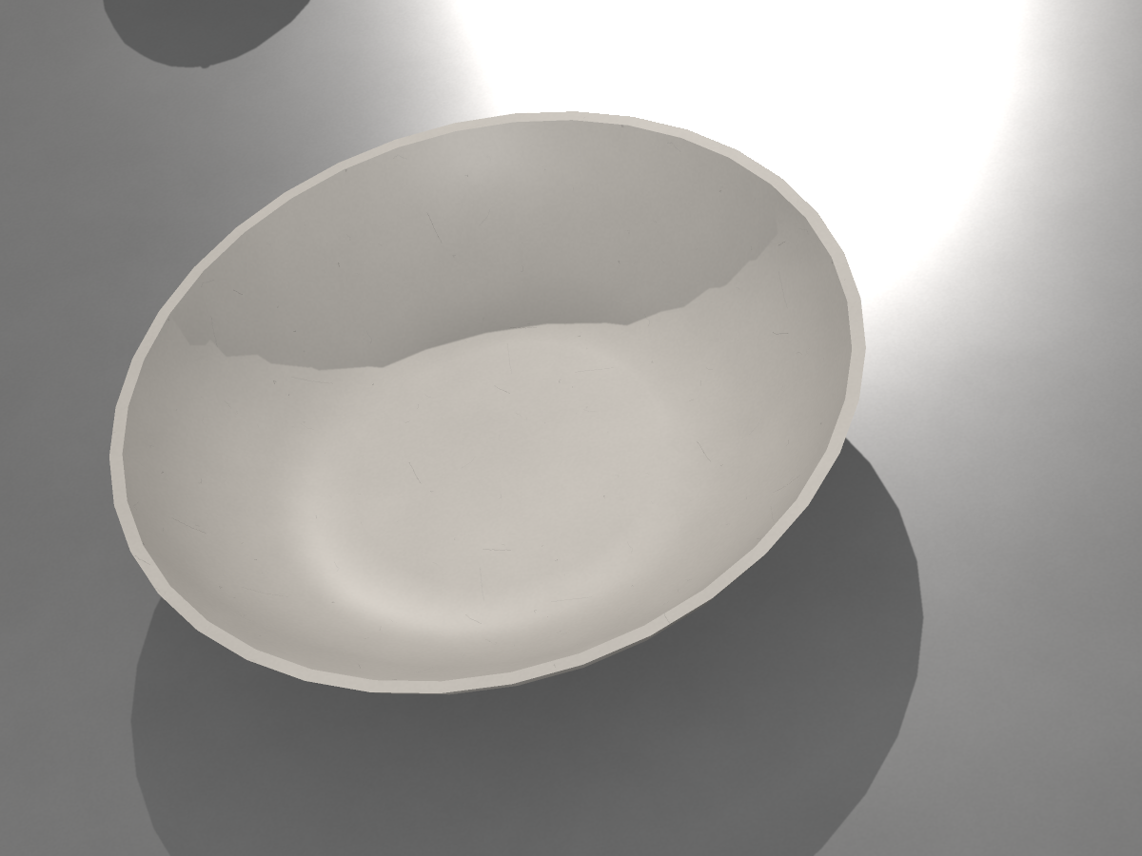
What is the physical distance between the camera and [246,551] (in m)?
0.65

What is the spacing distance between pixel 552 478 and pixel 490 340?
4.8 cm

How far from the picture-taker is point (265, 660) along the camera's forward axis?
59.7cm

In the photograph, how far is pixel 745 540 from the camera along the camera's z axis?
2.002 feet

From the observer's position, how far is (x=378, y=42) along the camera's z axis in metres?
0.77

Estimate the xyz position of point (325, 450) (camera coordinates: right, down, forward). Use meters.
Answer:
(-0.056, 0.005, 0.671)

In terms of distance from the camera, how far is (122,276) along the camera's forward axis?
73.0cm

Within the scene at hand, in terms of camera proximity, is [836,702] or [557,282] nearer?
[836,702]

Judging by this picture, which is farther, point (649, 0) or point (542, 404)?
point (649, 0)

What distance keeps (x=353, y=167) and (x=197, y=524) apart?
0.329ft

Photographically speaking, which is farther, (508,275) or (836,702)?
(508,275)

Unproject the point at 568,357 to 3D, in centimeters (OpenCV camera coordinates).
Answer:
(-0.1, -1.6, 67.5)

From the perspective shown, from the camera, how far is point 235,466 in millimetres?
663

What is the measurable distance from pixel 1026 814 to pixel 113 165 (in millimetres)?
314

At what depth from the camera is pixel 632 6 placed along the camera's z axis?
75.9 centimetres

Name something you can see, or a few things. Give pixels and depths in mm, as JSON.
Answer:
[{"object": "bowl", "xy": [487, 402], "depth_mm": 671}]

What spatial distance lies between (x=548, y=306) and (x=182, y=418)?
90mm

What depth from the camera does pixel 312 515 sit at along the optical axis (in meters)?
0.66
